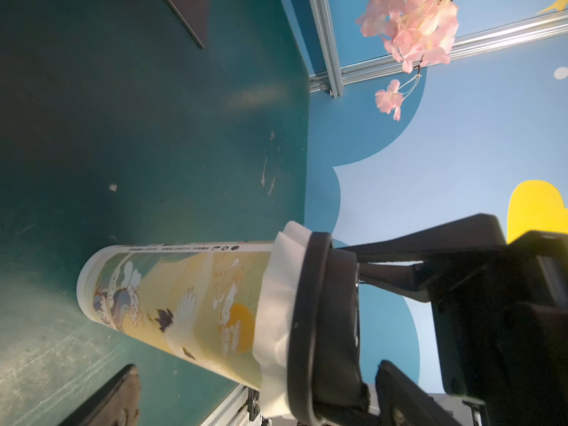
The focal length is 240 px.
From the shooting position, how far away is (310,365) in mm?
84

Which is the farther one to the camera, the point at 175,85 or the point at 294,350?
the point at 175,85

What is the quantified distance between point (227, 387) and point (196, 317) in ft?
1.036

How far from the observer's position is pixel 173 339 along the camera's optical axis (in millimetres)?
113

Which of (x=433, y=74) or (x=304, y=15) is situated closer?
(x=304, y=15)

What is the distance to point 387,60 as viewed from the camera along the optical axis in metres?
0.673

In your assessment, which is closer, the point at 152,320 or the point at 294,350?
the point at 294,350

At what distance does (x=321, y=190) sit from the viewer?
717 mm

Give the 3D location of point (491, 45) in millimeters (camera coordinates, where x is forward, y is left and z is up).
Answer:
(655, -501, 384)

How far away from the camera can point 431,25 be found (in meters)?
0.299

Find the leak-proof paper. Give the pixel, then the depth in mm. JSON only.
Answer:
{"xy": [277, 295], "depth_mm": 94}

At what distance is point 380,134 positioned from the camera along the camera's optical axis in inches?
27.34

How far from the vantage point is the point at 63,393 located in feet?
0.480

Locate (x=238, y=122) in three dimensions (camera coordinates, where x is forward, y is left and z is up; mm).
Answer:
(350, 69, 125)

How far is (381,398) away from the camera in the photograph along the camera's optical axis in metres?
0.088

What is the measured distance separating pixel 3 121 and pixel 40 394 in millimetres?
159

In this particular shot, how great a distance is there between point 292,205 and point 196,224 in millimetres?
364

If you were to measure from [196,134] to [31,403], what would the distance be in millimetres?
247

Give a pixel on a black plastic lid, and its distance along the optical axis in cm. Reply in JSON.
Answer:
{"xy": [313, 323], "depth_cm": 8.8}
